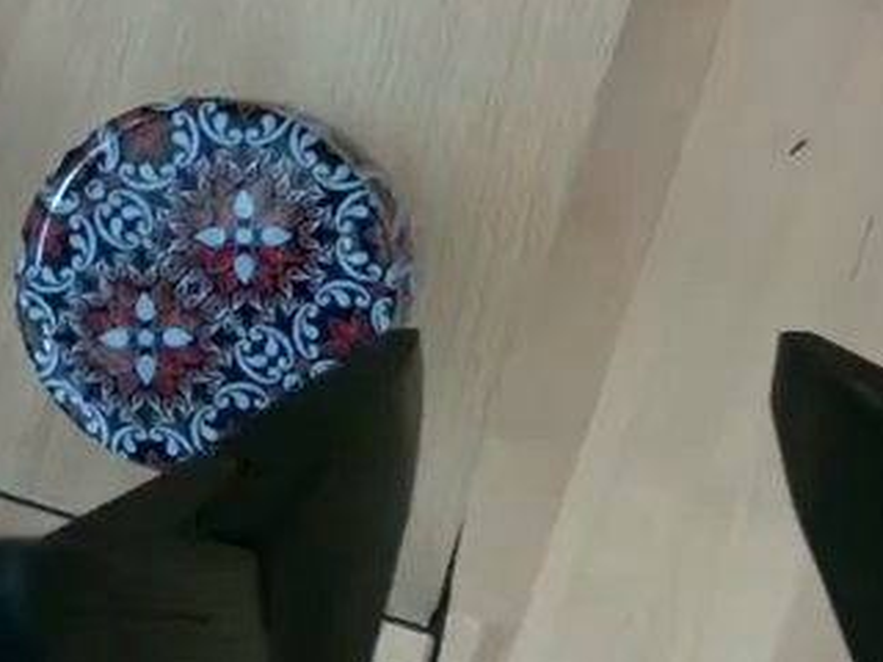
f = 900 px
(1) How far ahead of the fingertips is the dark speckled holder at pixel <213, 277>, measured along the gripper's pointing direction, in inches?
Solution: 1.2 inches ahead.
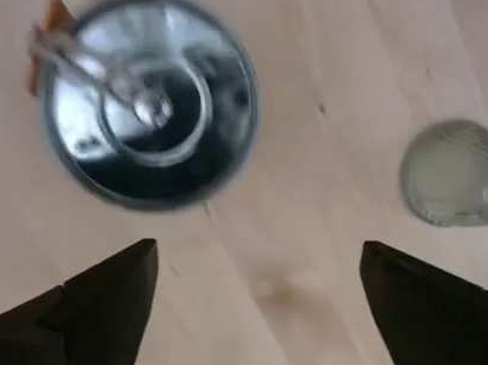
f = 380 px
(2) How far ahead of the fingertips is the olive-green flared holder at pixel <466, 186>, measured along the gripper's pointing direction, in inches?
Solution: 4.3 inches ahead.
